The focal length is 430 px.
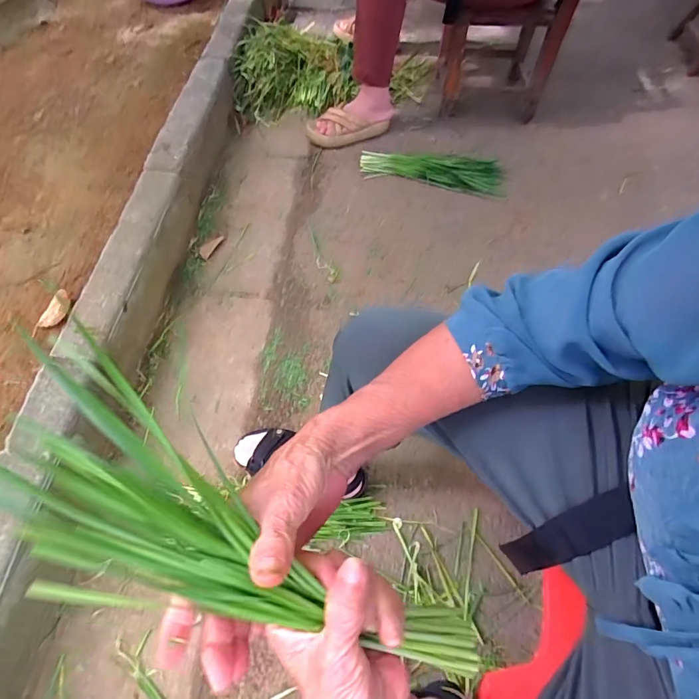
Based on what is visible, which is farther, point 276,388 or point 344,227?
point 344,227

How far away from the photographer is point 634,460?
27.5cm

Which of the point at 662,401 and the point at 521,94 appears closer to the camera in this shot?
the point at 662,401

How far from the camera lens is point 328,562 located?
254mm

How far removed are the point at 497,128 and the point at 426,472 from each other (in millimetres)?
1054

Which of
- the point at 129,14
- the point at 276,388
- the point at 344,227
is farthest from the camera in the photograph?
the point at 129,14

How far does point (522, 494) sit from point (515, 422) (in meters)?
0.060

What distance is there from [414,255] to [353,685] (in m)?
0.915

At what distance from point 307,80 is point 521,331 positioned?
1.384m

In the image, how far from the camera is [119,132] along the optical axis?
1192 mm

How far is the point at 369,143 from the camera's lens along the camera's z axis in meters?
1.267

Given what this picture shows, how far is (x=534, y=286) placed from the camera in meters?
0.337

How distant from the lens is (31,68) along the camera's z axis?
141.3 cm

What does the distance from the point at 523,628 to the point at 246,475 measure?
1.626ft

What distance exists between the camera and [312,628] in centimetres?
24.1

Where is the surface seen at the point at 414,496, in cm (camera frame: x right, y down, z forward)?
(11.3, 25.3, 74.1)

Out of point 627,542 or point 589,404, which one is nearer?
point 627,542

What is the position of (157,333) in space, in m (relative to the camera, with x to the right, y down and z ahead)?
(-0.426, -0.035, 0.954)

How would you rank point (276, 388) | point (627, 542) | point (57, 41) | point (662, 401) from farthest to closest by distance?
point (57, 41) → point (276, 388) → point (627, 542) → point (662, 401)

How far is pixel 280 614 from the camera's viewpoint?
24.0 centimetres

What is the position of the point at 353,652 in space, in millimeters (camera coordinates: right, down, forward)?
(2, 157, 222)

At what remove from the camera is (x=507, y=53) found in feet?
4.444

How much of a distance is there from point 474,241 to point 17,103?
55.03 inches
